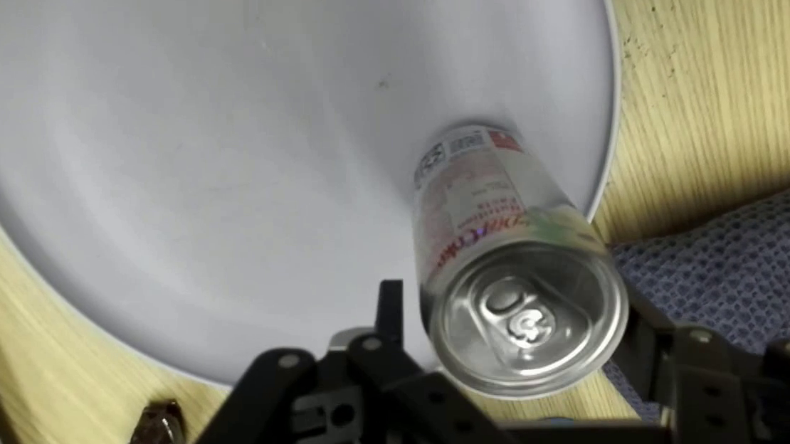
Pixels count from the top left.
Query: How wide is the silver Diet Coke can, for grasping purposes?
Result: About 5.3 cm.
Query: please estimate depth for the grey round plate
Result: About 23.0 cm.
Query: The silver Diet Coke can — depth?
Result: About 15.9 cm.
